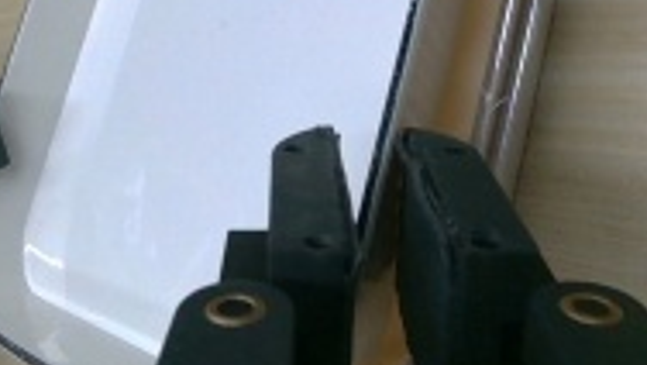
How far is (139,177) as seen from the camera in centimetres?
19.2

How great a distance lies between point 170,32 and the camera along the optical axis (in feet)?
0.648

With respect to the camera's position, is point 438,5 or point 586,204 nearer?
point 438,5

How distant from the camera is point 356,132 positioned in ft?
0.497

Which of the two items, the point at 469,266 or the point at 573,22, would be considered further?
the point at 573,22

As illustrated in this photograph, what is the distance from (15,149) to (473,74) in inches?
5.86

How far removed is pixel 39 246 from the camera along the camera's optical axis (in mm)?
208

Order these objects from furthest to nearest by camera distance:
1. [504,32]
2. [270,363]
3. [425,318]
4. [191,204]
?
[191,204] > [504,32] > [425,318] > [270,363]

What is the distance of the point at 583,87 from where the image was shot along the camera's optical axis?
0.136 m

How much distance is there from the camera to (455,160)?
9.1 centimetres

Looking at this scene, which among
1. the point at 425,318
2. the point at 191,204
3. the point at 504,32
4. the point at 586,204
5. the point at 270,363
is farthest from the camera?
the point at 191,204

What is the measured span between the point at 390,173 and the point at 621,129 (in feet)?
0.174

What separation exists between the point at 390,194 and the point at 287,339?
37mm

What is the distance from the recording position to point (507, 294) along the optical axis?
76 mm

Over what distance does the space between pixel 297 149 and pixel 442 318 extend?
0.031m

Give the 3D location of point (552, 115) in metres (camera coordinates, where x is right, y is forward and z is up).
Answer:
(0.042, 0.138, 0.012)

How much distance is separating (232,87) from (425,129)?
8.8cm

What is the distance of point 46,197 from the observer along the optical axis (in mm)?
210

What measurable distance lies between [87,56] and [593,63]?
0.140 meters

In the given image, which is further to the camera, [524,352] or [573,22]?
[573,22]

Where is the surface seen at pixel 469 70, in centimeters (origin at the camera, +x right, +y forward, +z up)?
(2.1, 10.6, 1.6)

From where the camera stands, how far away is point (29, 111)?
0.209 m

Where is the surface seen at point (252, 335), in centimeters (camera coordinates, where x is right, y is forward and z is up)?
(-0.6, 6.5, -1.3)
